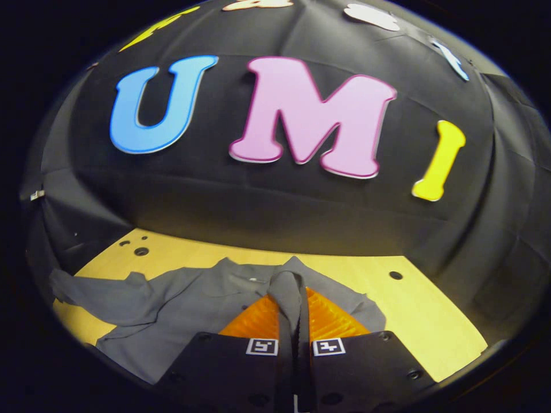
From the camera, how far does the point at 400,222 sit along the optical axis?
0.51 m

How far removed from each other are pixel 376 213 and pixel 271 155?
354mm

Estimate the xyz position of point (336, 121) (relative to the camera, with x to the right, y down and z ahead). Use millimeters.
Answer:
(131, -218, 360)

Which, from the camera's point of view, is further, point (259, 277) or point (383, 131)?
point (259, 277)

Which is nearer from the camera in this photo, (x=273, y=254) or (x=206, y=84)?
(x=206, y=84)

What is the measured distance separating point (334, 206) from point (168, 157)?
468mm

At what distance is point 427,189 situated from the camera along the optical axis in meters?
0.44

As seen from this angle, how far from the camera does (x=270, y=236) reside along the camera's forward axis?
1.777 feet

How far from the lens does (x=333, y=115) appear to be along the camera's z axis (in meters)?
0.35

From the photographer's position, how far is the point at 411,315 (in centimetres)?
29.6

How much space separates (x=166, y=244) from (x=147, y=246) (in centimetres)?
7.3

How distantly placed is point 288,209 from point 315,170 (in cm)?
13.9

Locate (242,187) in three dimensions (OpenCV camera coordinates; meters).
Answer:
(-0.082, -0.054, 0.452)

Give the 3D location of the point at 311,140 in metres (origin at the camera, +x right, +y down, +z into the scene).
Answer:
(0.078, -0.170, 0.386)

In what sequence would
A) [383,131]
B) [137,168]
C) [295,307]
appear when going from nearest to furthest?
1. [295,307]
2. [383,131]
3. [137,168]

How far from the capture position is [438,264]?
1.779ft

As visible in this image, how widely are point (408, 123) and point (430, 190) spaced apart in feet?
0.86

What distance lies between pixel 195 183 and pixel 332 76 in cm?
44.7

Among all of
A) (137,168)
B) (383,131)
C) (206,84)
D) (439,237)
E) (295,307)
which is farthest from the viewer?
(439,237)

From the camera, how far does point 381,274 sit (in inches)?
19.33

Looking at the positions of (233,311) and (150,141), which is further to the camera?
(150,141)

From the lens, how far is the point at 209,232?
0.54 meters

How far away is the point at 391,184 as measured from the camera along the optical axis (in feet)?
1.43
